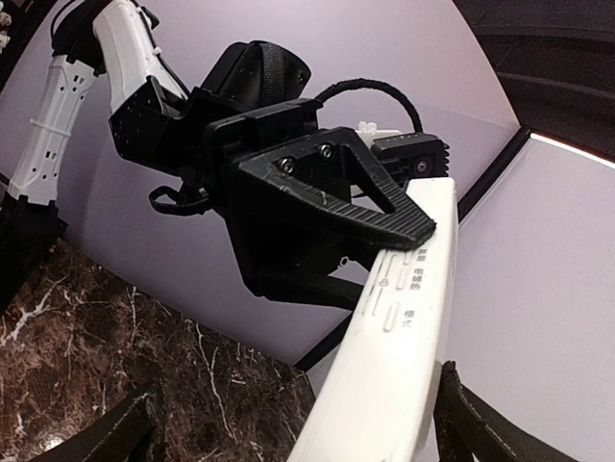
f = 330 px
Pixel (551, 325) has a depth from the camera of 48.9 centimeters.
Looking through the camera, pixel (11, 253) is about 34.0 centimeters away.
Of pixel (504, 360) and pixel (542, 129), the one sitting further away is pixel (542, 129).
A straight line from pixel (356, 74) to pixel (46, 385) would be 73.4 centimeters long.
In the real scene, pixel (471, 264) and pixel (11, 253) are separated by 90.2 centimeters, point to point.
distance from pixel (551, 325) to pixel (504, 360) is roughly 11.7 centimeters
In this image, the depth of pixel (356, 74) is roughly 59.8 centimeters.
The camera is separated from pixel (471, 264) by 71.5 centimeters.
